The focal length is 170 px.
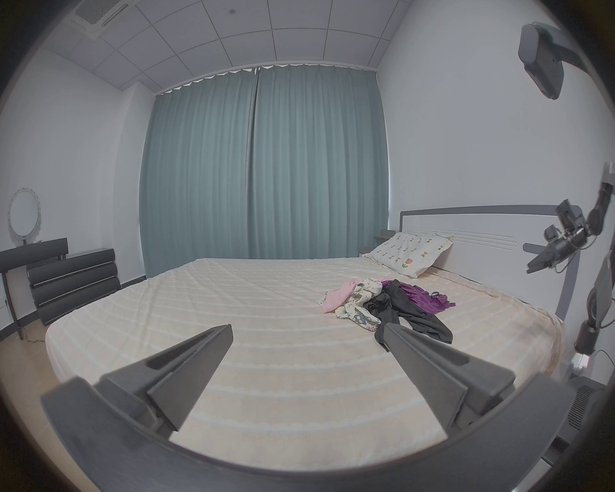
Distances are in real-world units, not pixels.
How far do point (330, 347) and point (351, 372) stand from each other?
10.3 cm

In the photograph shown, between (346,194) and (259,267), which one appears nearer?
(259,267)

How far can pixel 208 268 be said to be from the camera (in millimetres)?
1178

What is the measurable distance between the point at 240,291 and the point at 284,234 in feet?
3.65

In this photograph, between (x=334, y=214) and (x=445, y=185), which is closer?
(x=445, y=185)

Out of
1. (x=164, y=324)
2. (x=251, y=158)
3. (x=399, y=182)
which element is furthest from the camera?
(x=251, y=158)

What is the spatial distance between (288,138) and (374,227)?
144.1cm

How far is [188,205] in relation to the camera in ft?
5.76

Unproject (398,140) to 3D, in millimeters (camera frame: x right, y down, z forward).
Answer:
(981, -1123, 1452)

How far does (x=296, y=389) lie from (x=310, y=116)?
2.28 meters

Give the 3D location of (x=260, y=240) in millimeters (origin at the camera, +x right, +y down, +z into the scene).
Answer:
(-515, -63, 1835)

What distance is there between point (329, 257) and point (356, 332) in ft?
4.65

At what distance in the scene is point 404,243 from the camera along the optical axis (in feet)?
4.00

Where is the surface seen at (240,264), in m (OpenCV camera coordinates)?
(-0.556, 0.152, 1.336)

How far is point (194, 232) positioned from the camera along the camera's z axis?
5.936 ft

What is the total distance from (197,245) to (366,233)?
2.07m

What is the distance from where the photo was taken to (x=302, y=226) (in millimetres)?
1828

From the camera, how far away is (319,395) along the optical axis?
10.48 inches

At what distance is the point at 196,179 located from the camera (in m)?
1.71

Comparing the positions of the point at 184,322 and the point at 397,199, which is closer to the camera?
the point at 184,322

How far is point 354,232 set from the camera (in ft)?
6.15

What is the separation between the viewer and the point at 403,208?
1.49 meters

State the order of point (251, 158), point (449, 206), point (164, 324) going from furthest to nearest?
point (251, 158), point (449, 206), point (164, 324)
